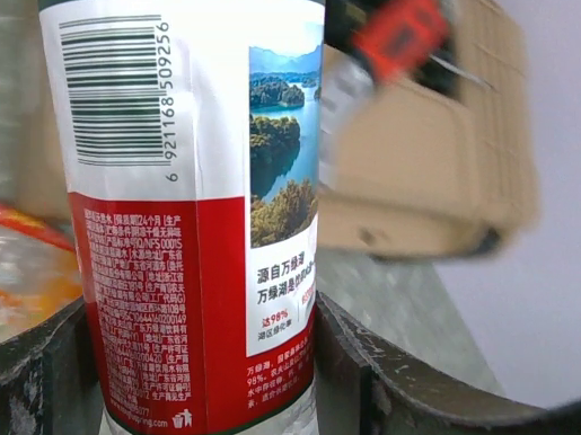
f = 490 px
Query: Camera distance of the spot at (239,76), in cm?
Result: Somewhere near 8 centimetres.
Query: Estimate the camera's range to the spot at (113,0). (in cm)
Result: It's about 8 centimetres away.
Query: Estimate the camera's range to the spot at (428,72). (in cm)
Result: I'd say 38 centimetres.
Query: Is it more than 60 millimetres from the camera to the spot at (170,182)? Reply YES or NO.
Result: YES
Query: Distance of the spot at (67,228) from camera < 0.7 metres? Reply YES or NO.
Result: YES
